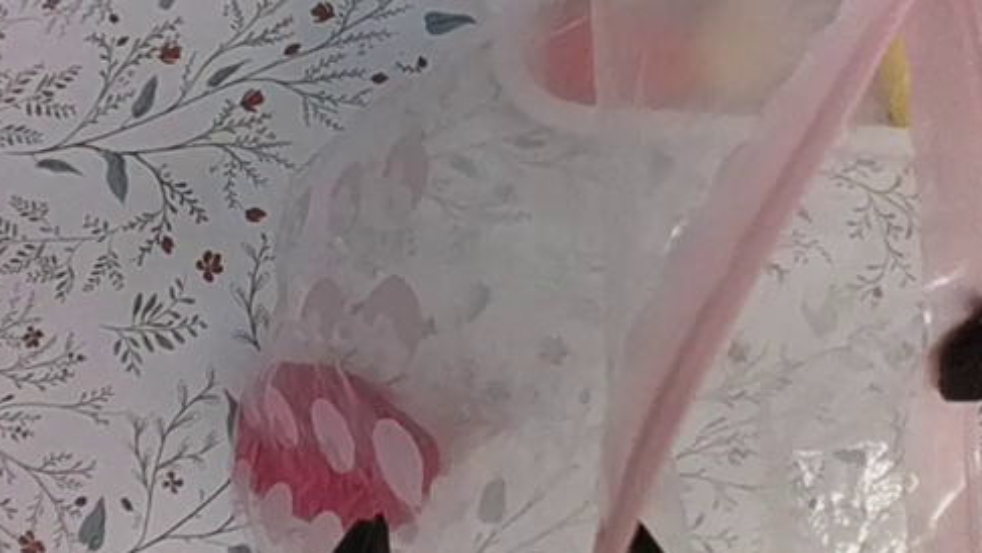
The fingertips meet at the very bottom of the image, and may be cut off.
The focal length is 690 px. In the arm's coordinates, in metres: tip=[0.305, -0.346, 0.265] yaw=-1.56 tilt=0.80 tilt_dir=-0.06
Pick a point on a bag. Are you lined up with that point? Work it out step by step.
Bag: at (531, 249)
Where the gripper would land, going straight down: (466, 476)
Offset right in the picture ~ 0.034 m
Offset up in the picture ~ 0.121 m
Picture right, in the arm's axes = (cos(yaw), sin(yaw)) = (cos(-1.56), sin(-1.56)) = (0.011, -1.000)
Picture up, in the arm's axes = (-sin(yaw), cos(yaw)) = (1.000, 0.011)
Move = offset right * picture right + offset up * picture up = 0.034 * (0.011, -1.000) + 0.121 * (1.000, 0.011) = (0.121, -0.033) m
New position = tip + move = (0.305, -0.346) + (0.121, -0.033) = (0.426, -0.379) m
Length of the move = sqrt(0.121**2 + (-0.033)**2) = 0.125 m
Lined up (within 0.02 m)? 0.125 >= 0.02, so no
